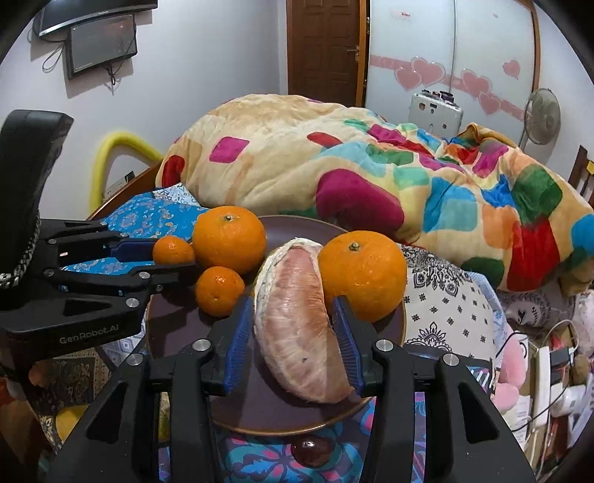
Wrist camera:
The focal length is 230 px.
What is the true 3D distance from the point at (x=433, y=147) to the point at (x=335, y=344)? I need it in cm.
86.0
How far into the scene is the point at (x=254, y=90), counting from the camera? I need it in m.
1.848
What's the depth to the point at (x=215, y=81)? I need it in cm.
136.5
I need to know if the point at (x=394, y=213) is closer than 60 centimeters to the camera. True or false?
True
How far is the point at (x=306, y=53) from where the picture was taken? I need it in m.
1.826
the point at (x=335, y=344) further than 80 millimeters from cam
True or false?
True
